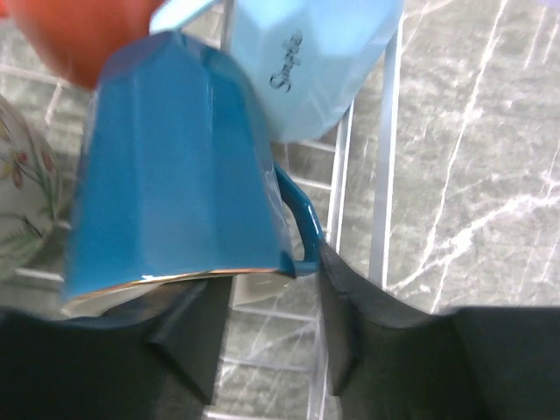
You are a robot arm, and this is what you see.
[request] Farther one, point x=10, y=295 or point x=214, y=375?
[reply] Point x=10, y=295 is further away.
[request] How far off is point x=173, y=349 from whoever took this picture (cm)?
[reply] The depth is 6.7 cm.
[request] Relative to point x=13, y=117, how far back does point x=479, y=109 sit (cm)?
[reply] My estimate is 16.7 cm.
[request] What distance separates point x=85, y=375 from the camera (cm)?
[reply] It's about 4.4 cm away.
